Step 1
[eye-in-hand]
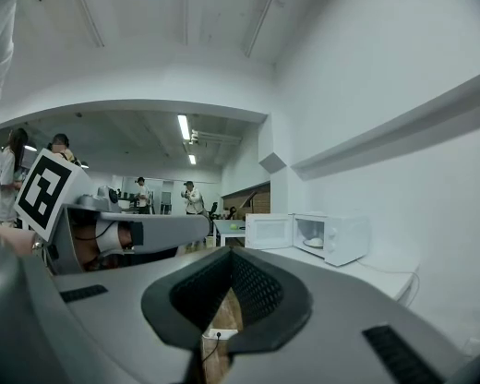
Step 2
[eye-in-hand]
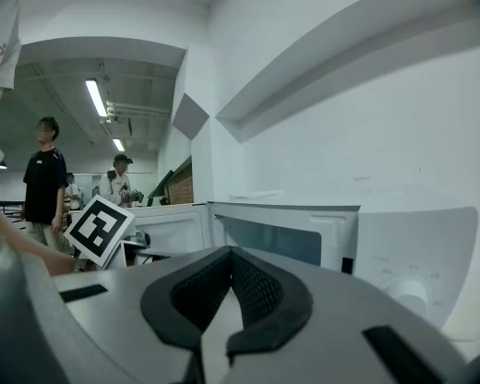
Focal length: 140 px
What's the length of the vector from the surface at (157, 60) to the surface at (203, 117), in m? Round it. Roughly 0.8 m.
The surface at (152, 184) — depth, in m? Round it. Roughly 4.5 m.
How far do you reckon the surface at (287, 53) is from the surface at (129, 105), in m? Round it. Roughly 3.2 m.
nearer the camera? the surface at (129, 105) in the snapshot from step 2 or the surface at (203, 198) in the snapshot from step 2 The surface at (203, 198) in the snapshot from step 2.
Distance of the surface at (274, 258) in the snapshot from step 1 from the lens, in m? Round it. Roughly 0.1 m.
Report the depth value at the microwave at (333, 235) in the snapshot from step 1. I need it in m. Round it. Roughly 0.6 m.
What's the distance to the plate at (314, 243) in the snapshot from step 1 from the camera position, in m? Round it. Roughly 0.8 m.
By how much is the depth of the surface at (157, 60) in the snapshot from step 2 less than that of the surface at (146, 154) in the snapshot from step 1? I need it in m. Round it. 4.4 m.
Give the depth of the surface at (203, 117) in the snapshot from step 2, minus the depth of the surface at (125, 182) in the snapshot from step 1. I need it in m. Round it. -4.2 m.
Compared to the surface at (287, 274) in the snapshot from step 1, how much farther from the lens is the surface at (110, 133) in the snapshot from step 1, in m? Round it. Roughly 3.5 m.
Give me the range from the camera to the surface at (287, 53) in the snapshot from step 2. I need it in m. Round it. Roughly 0.3 m.
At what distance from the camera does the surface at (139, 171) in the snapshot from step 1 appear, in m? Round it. Roughly 5.1 m.
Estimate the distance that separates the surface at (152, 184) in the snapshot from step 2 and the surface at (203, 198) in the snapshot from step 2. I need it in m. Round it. Roughly 4.7 m.
